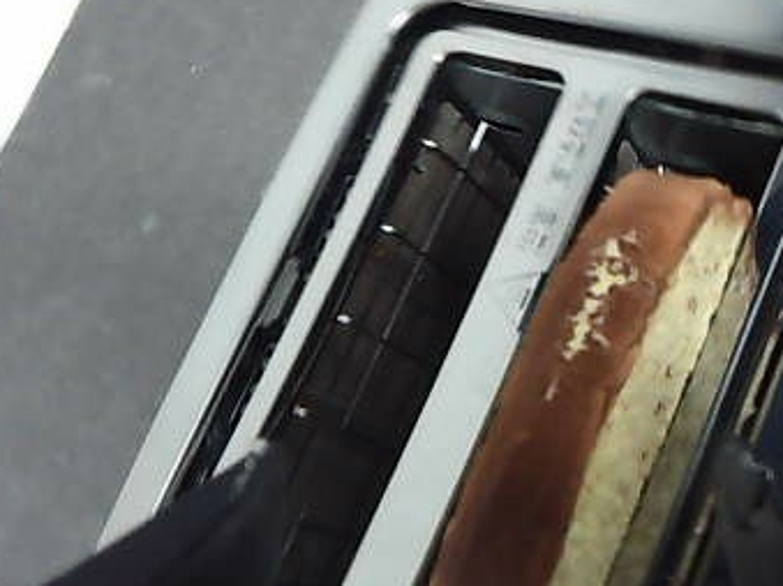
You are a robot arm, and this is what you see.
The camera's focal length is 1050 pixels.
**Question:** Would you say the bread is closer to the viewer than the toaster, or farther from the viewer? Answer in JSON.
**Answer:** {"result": "closer"}

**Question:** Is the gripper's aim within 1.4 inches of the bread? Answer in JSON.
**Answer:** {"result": true}

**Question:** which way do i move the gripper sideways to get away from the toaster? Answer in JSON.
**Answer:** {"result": "left"}

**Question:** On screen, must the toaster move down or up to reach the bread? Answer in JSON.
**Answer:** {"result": "down"}

